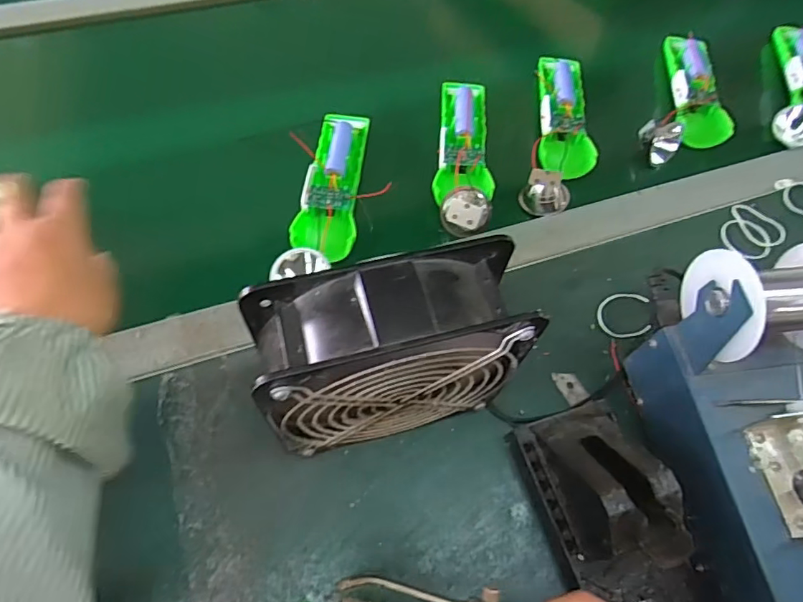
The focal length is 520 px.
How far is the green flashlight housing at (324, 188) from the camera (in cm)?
45.2
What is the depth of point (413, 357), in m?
0.280
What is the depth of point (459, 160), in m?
0.460
